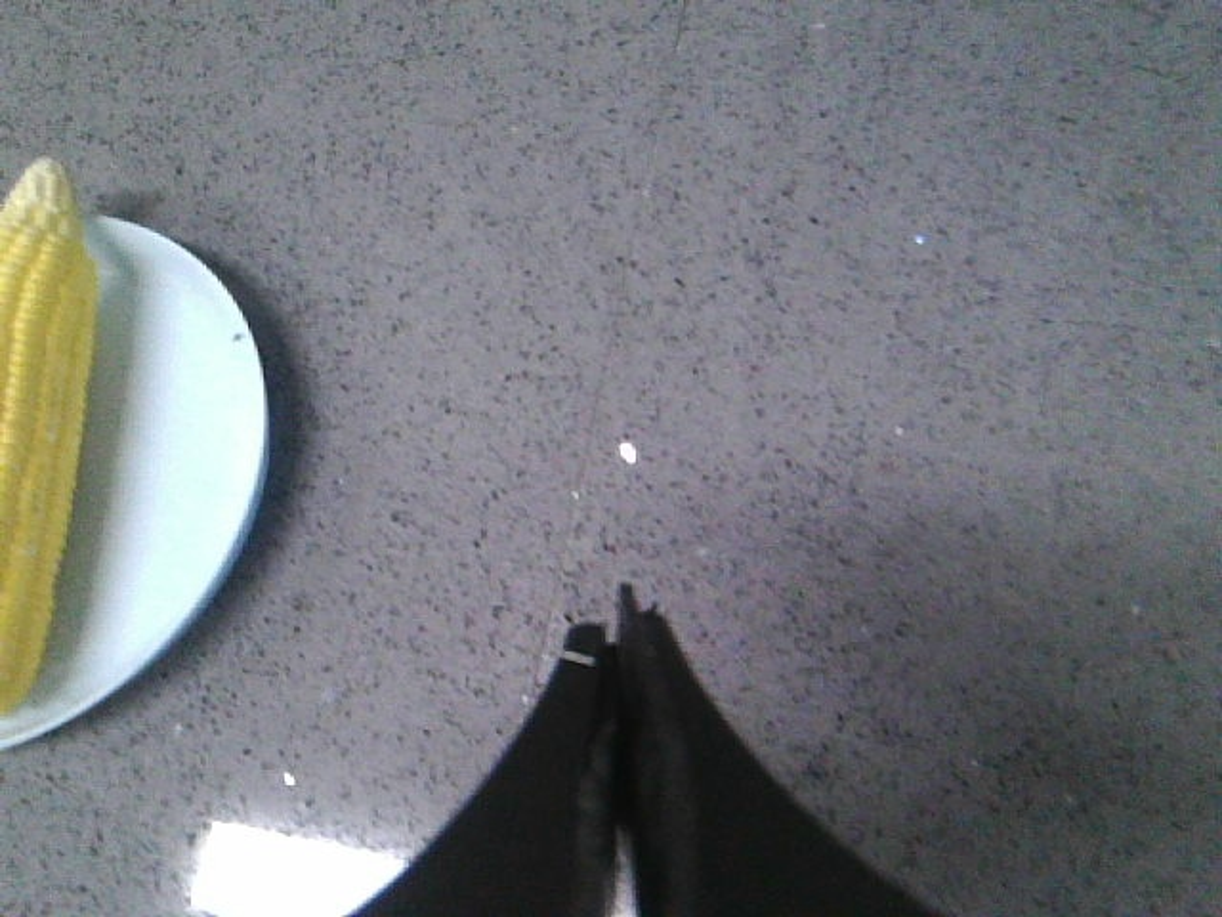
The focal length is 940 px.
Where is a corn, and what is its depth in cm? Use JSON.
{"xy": [48, 276], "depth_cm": 29.8}
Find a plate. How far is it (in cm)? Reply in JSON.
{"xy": [176, 421], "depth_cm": 31.6}
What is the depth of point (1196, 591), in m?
0.266
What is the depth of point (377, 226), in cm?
34.0
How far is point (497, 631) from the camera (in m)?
0.285
